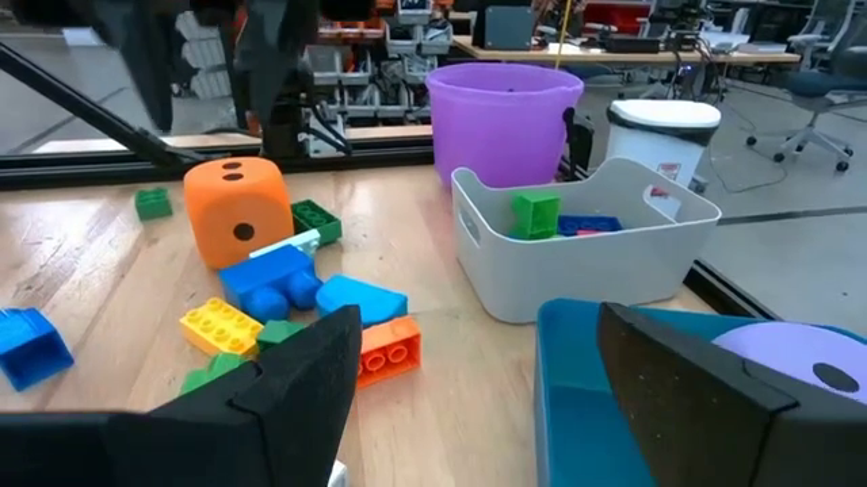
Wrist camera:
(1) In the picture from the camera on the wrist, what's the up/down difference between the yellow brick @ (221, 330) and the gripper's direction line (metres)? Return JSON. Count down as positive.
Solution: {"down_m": 0.104}
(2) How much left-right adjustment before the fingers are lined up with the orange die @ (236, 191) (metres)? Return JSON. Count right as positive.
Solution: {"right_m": -0.175}
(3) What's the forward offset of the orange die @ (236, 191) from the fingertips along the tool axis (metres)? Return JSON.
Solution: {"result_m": 0.256}
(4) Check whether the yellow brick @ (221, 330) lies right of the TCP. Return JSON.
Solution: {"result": false}
